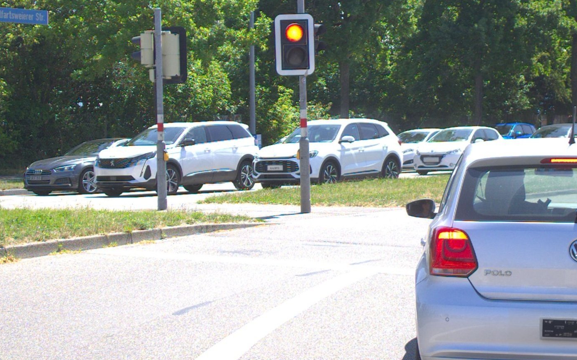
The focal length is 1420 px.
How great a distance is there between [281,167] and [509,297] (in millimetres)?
24682

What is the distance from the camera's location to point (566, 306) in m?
6.95

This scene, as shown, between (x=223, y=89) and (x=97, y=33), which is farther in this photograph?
(x=223, y=89)

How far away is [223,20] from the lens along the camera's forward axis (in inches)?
1666

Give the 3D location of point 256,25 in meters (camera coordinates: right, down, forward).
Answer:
(-1.09, -5.32, 48.98)

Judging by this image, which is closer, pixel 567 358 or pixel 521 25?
pixel 567 358

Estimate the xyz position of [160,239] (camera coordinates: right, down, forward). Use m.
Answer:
(-1.63, 0.76, 18.18)

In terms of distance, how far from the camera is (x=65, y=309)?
11794mm

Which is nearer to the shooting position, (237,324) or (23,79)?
(237,324)

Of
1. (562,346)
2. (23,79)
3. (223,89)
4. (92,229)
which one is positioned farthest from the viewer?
(223,89)

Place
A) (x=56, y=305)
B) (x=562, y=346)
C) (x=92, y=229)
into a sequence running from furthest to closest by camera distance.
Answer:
(x=92, y=229) > (x=56, y=305) > (x=562, y=346)

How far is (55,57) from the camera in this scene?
44.5 metres

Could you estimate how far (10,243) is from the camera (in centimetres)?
1580

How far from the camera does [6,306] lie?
12.0 m

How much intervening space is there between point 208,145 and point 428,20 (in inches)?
853

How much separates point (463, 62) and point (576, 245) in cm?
5575

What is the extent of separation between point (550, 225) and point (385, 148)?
81.1ft

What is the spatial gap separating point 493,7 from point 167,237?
1606 inches

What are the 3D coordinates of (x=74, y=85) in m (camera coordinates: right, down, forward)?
(-7.19, -3.16, 47.63)

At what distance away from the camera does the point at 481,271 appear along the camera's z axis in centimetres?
715

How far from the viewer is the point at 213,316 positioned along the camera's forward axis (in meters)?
11.4

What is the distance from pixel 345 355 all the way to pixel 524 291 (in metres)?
2.76

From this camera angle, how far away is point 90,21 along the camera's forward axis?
40665 mm
